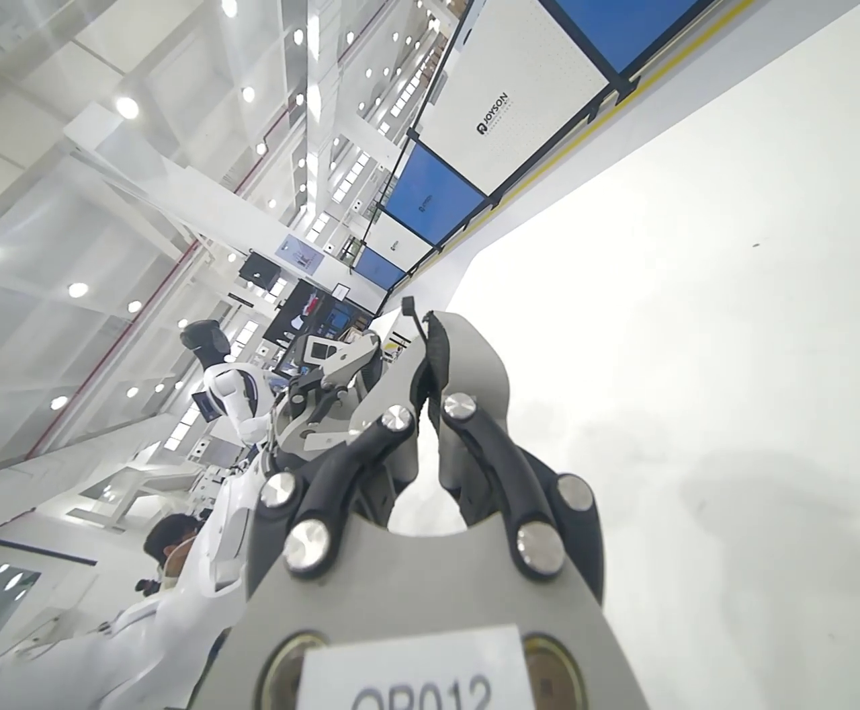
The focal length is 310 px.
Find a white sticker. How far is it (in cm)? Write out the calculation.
Location: (476, 669)
Edges: (303, 667), (525, 667)
Apparent size = 525 - 303 = 222 px
Actual size ≈ 3.3 cm
Distance from the camera = focal length * actual size / apparent size = 310 * 3.3 / 222 = 4.6 cm
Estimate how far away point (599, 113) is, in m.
2.003
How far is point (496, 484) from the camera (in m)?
0.069
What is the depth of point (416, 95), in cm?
575.3
